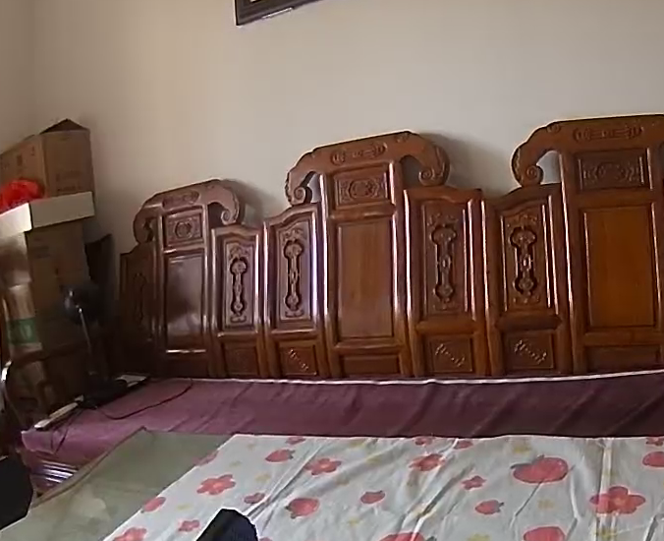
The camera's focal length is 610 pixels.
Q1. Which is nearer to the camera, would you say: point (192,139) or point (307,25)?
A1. Point (307,25) is closest.

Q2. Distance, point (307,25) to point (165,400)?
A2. About 4.0 ft.

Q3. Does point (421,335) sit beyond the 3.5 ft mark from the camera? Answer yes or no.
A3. Yes

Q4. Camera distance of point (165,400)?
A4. Maybe 5.9 ft.

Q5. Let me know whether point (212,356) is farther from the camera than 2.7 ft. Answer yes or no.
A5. Yes

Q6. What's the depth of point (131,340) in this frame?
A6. Approximately 7.2 ft.

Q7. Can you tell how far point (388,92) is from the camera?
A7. About 5.6 ft from the camera.

